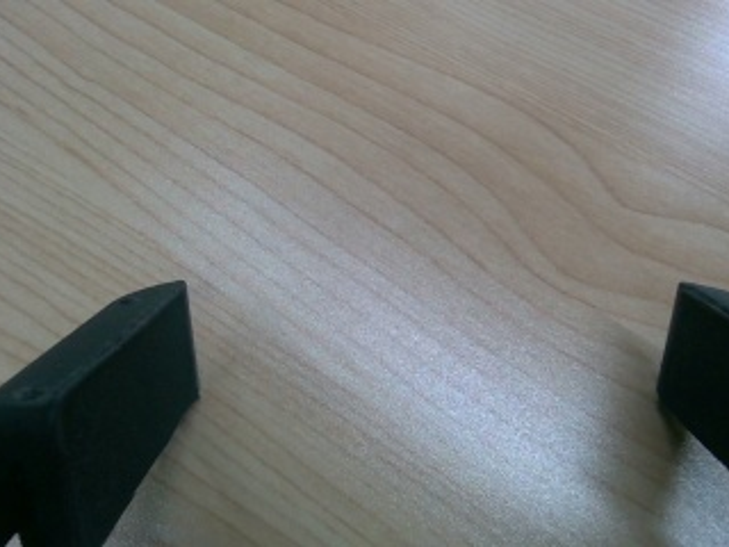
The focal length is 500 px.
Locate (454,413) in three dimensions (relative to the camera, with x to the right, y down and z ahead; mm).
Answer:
(18, 27, 96)

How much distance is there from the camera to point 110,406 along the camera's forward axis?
0.07 meters

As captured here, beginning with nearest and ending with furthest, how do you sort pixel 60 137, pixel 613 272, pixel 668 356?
pixel 668 356, pixel 613 272, pixel 60 137

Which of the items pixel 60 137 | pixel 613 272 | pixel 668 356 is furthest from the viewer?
pixel 60 137

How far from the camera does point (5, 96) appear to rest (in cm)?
13.8

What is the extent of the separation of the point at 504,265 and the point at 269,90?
0.08 m

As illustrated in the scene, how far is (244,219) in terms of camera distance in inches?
4.62

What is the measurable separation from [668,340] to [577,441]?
2.6 centimetres

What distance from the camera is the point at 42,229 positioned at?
0.389ft

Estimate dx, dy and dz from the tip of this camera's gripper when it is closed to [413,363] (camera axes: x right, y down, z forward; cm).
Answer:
(-0.3, 1.2, -1.1)

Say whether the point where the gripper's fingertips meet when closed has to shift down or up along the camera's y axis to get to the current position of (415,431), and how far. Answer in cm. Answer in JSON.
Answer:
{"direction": "down", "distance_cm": 2.4}

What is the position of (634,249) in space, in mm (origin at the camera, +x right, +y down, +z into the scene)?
(61, -5, 110)

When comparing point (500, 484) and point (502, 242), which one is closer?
point (500, 484)

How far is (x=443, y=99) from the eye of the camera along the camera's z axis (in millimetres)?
133

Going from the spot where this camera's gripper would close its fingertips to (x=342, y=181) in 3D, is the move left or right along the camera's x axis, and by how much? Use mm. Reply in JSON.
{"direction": "left", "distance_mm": 18}

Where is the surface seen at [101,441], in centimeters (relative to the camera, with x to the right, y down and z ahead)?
(-3.3, 2.1, 6.4)

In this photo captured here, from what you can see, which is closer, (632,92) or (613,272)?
(613,272)

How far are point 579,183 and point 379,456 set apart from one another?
0.261ft

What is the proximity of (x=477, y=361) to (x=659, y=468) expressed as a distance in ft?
0.13

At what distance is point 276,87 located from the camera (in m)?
0.14

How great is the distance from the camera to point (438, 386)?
0.10 m

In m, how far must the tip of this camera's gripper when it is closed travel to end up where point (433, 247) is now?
0.01

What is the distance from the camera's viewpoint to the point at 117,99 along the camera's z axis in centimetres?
13.6

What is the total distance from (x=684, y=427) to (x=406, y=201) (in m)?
0.07

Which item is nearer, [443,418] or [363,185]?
[443,418]

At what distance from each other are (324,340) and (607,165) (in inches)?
3.22

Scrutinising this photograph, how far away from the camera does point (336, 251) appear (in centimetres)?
11.3
